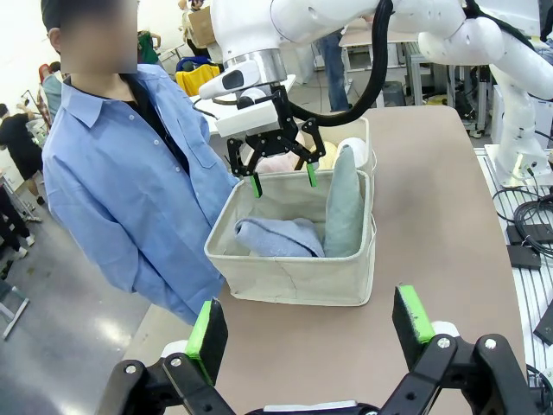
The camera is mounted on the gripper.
The camera is separated from the person at <130, 182> by 0.60 meters.
The distance from the camera to the spot at <51, 356> is 1.69 meters.
The Euclidean distance from the person at <130, 182> to the spot at <390, 316> measures 0.57 meters.
Along the optical axis, the spot at <363, 68> is offset behind the spot at <76, 326> by 1.89 meters.
Measured from the camera, the closer of the spot at <344, 322> and the spot at <397, 191> is the spot at <344, 322>.
Straight-line distance, the spot at <76, 326> to the spot at <191, 87>: 2.73 meters.
From the camera's viewpoint, the farther of the spot at <390, 316> and the spot at <191, 87> is the spot at <191, 87>.
Taking depth into account, the spot at <363, 68> and the spot at <397, 191> are 3.65 meters apart.
